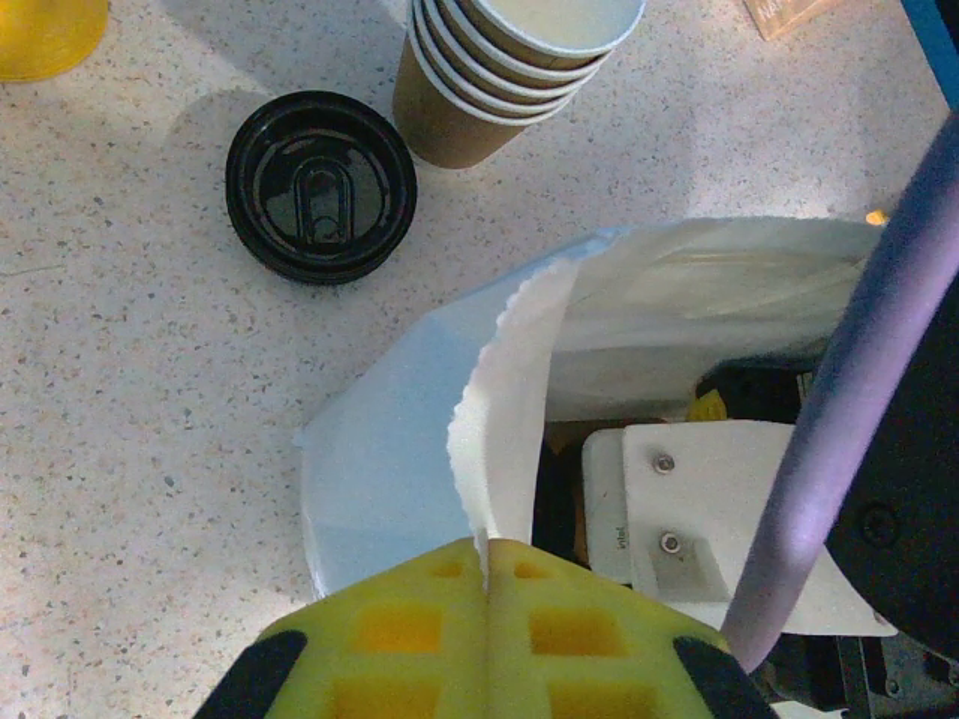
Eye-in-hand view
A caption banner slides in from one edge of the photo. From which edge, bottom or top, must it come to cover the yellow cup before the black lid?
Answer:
top
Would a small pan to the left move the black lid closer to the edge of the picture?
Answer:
no
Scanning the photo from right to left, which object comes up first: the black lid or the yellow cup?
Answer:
the black lid
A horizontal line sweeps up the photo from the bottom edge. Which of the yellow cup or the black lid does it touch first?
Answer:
the black lid
